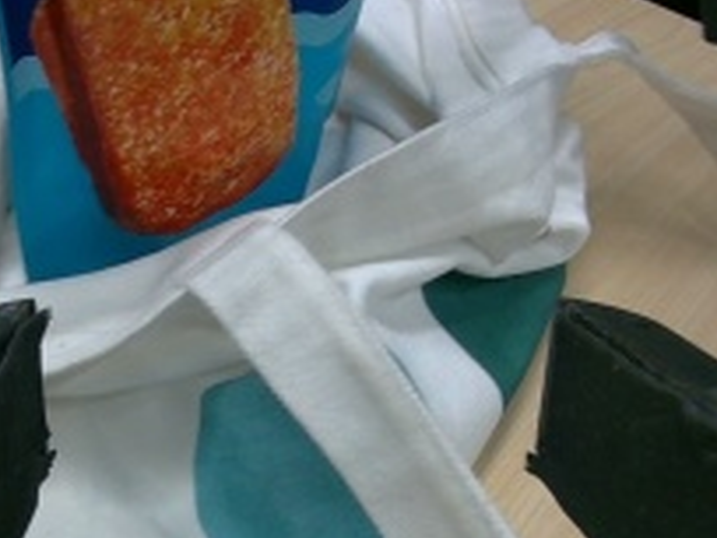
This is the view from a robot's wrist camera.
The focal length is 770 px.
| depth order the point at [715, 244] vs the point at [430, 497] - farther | The point at [715, 244] |
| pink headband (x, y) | Not found |
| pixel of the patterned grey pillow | Patterned grey pillow not visible |
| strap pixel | [367, 399] |
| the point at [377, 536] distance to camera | 18.2 cm |
